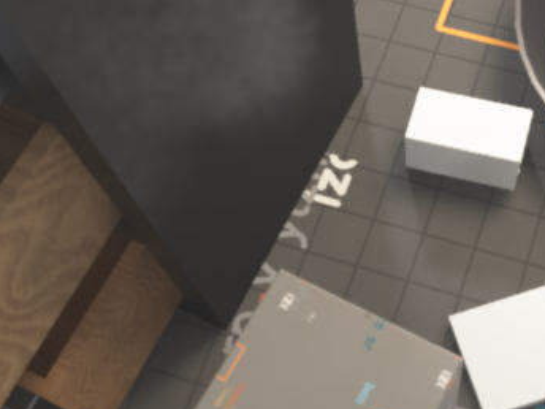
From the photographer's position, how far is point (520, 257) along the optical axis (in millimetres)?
492

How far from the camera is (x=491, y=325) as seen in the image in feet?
1.53

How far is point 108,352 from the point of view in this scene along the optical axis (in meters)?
0.44

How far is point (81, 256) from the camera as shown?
384 millimetres

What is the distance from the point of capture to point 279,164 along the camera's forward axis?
479mm

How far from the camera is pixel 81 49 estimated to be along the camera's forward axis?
0.936 ft
